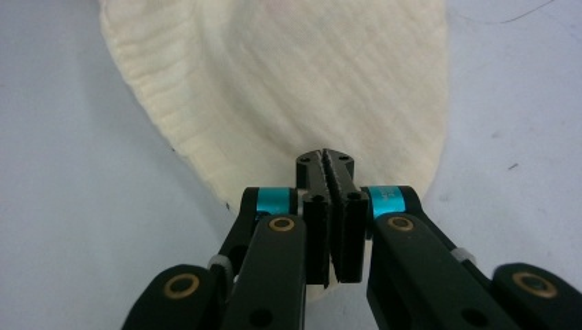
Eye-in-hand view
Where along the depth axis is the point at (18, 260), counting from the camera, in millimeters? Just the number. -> 118
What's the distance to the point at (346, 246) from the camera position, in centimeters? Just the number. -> 7
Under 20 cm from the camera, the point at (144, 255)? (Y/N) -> Y.
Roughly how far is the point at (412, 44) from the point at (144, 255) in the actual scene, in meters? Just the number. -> 0.14
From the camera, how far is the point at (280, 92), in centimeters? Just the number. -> 12
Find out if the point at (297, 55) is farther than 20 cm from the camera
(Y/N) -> N.
